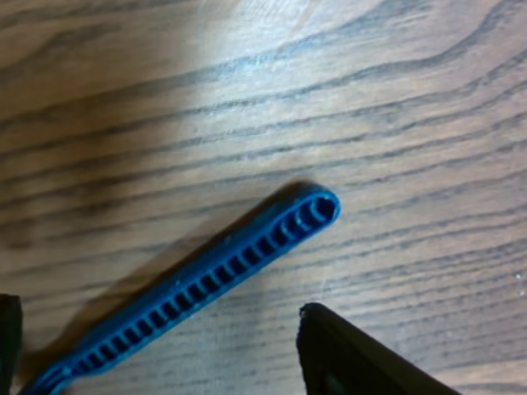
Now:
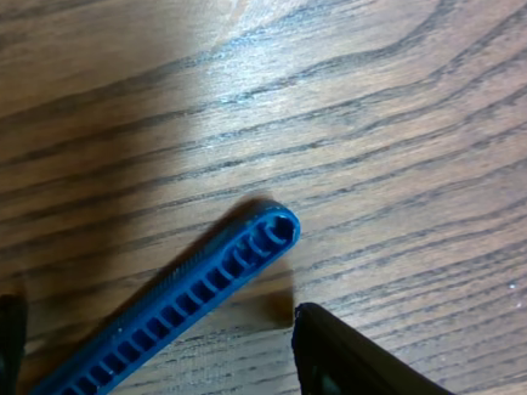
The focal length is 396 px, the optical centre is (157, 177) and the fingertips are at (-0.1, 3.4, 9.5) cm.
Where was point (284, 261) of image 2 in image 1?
[321, 237]
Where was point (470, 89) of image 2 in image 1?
[501, 100]
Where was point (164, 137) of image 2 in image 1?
[228, 123]
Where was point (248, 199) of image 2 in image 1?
[295, 181]
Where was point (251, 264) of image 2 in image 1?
[294, 236]
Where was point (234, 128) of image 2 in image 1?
[290, 119]
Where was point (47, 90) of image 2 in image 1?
[132, 74]
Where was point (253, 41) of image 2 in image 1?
[314, 45]
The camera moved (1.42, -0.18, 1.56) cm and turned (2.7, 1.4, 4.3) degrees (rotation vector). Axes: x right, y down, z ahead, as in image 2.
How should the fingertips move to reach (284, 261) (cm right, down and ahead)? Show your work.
In image 1: (321, 237)
Lens distortion: small
Corrected for the turn = (321, 237) rotated by (-2.7, -1.4, -4.3) degrees = (316, 243)
Shift in x = 316 − 284 = 32 px
Pixels from centre = 316 − 157 = 159 px
Depth = (focal length × move right − pixels from centre × move ahead) ÷ shift = (396 × 1.42 − 159 × 1.56) ÷ 32 = (562.32 − 248.04) ÷ 32 = 314.28 ÷ 32 = 9.8 cm
Right of the camera = (x − centre x) × depth ÷ focal length = (284 − 157) × 9.8 ÷ 396 = 3.1 cm
Down from the camera = (y − centre y) × depth ÷ focal length = (261 − 177) × 9.8 ÷ 396 = 2.1 cm
From the fingertips = (right, down, depth) − fingertips = (3.1, 2.1, 9.8) − (-0.1, 3.4, 9.5) = (3.2, -1.3, 0.3) cm
Would closing now pinch that exact spot? maybe
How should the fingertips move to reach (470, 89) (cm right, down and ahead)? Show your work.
In image 1: (501, 100)
Lens distortion: small
Corrected for the turn = (501, 100) rotated by (-2.7, -1.4, -4.3) degrees = (476, 96)
Shift in y = 96 − 89 = 7 px, too small to triangulate
Depth ≈ 9.4 cm
Right of the camera = (x − centre x) × depth ÷ focal length = (470 − 157) × 9.4 ÷ 396 = 7.4 cm
Down from the camera = (y − centre y) × depth ÷ focal length = (89 − 177) × 9.4 ÷ 396 = -2.1 cm
From the fingertips = (right, down, depth) − fingertips = (7.4, -2.1, 9.4) − (-0.1, 3.4, 9.5) = (7.5, -5.5, -0.1) cm
Would closing now pinch that exact spot? no
